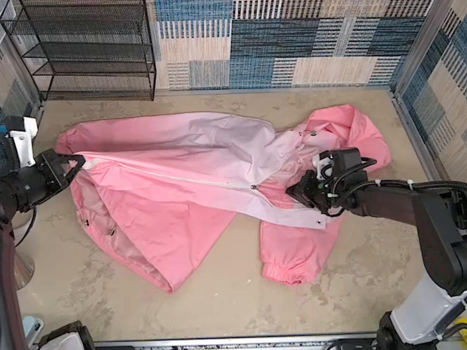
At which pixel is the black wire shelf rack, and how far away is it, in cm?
(77, 44), 111.9 cm
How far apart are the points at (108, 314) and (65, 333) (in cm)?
17.7
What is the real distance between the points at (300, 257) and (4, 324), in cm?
64.3
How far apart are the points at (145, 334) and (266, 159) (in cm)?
48.7
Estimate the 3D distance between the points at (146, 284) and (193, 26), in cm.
69.1
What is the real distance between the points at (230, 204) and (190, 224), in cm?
12.2
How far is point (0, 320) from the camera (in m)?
0.403
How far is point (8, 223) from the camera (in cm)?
49.4
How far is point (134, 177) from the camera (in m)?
0.792
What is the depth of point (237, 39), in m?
1.119
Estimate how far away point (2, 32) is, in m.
0.895
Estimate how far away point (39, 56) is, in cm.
113.6
